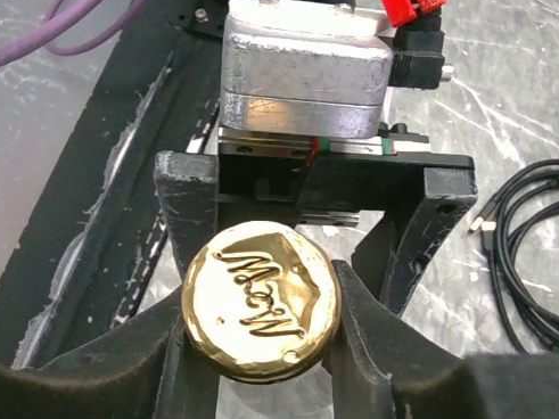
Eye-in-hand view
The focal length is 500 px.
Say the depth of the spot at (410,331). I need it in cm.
8.9
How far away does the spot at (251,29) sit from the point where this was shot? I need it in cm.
11.5
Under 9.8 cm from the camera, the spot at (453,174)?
no
